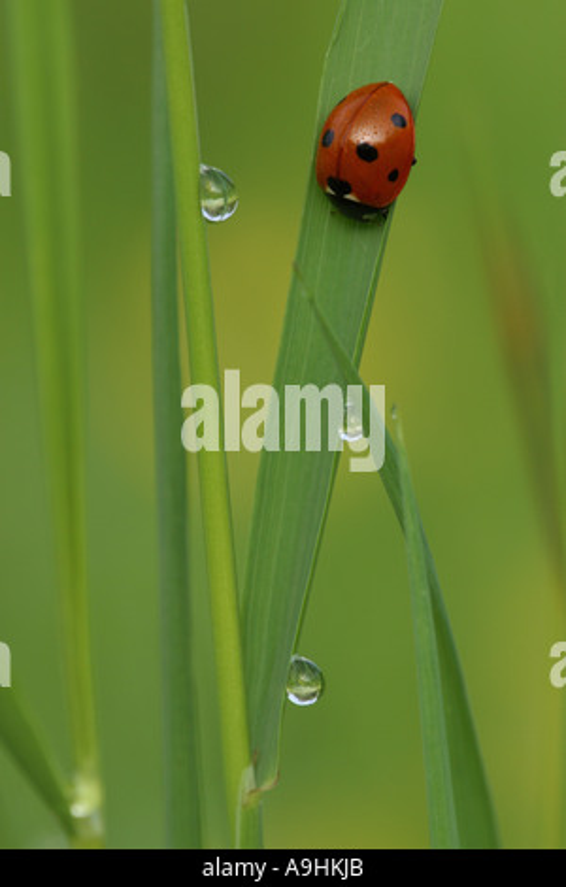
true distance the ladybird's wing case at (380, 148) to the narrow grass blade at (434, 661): 1.3 in
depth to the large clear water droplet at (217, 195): 2.4 in
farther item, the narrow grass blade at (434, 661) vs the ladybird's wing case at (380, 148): The ladybird's wing case
